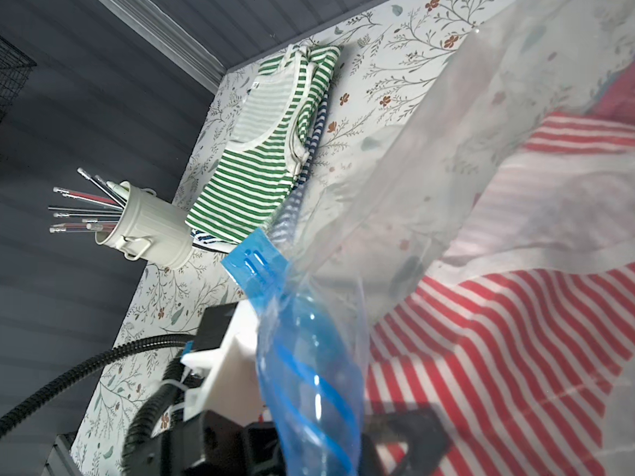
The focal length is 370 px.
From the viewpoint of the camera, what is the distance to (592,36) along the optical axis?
27.5 centimetres

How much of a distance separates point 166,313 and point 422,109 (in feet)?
1.518

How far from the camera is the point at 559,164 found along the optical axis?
0.221m

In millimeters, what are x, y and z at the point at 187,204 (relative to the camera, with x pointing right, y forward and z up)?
(-227, 685, 54)

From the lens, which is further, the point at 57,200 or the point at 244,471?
the point at 57,200

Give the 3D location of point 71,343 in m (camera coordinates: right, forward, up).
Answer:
(-0.427, 0.691, -0.174)

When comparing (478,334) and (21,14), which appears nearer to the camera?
(478,334)

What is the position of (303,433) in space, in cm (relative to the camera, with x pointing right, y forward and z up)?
(-0.3, 8.2, -4.0)

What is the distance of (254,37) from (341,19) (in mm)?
215

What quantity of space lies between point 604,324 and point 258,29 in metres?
0.699

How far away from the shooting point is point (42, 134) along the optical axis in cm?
65.6

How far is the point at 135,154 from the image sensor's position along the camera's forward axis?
74.6 centimetres

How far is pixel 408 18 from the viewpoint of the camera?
1.486 ft

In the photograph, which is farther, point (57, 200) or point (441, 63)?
point (57, 200)

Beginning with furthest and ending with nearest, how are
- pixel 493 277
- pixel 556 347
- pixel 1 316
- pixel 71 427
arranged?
pixel 71 427
pixel 1 316
pixel 493 277
pixel 556 347

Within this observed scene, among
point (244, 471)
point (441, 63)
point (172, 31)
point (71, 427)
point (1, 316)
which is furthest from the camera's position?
point (172, 31)

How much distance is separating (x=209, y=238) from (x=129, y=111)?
0.369 metres

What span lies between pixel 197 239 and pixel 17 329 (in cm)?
34.5

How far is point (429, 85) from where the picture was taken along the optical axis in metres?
0.387

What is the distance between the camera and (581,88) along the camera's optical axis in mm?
263

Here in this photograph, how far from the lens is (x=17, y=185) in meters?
0.637

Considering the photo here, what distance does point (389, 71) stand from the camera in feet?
1.440
